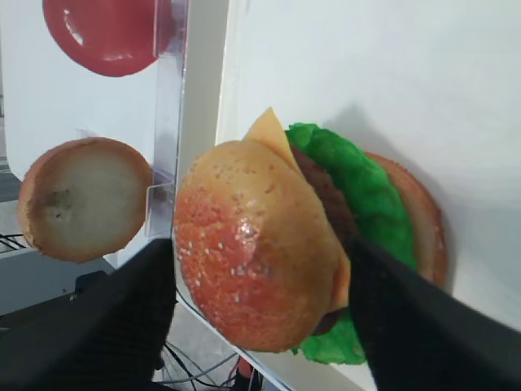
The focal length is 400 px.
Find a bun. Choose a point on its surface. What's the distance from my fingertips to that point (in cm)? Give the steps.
Where the fingertips would meet: pixel (261, 264), depth ≈ 12.2 cm
Bun: pixel (82, 203), depth ≈ 29.0 cm
Forward = object depth − fingertip depth = 29.0 − 12.2 = 16.8 cm
Right of the fingertips ≈ -13.0 cm
Down from the fingertips ≈ -1.0 cm
Distance = √(forward² + right² + down²) = √(16.8² + (-13.0)² + (-1.0)²) = 21.3 cm
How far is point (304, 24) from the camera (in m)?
0.214
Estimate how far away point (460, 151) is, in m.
0.169
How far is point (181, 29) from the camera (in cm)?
27.9
